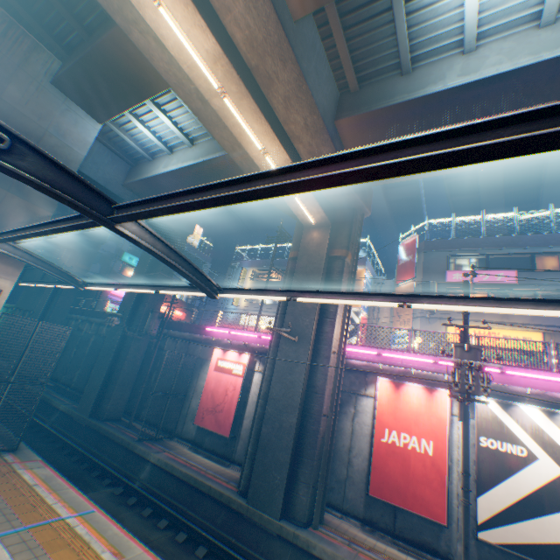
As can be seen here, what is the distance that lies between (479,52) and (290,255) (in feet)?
33.5

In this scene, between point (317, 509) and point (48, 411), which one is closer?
point (317, 509)

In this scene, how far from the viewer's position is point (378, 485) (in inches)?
424

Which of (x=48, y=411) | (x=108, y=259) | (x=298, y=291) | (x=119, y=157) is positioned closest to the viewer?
(x=298, y=291)

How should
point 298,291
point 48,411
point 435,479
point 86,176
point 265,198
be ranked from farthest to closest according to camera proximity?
point 48,411 > point 86,176 > point 435,479 > point 298,291 > point 265,198

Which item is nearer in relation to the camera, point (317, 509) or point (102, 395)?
point (317, 509)

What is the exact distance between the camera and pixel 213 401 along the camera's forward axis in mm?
15828

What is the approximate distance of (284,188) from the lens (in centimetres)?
314

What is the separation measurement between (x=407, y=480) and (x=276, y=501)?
4.90m

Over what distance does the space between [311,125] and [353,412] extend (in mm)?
12015

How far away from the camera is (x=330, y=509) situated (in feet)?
38.2

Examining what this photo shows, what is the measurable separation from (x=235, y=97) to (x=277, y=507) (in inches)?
555

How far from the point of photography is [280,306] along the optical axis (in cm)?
1419

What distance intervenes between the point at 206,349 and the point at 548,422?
54.1ft

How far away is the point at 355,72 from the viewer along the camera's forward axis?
10.1 meters

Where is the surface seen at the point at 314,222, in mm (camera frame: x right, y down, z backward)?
(1746, -2896, -14148)

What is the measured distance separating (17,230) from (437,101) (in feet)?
42.6

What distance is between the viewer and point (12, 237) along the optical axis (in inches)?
298

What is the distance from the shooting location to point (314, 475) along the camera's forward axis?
426 inches

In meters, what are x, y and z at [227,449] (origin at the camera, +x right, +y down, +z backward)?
(-2.85, 9.11, -15.06)

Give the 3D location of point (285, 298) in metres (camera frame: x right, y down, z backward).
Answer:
(0.13, 0.42, -6.31)

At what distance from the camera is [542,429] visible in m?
9.24

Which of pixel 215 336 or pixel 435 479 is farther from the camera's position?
pixel 215 336
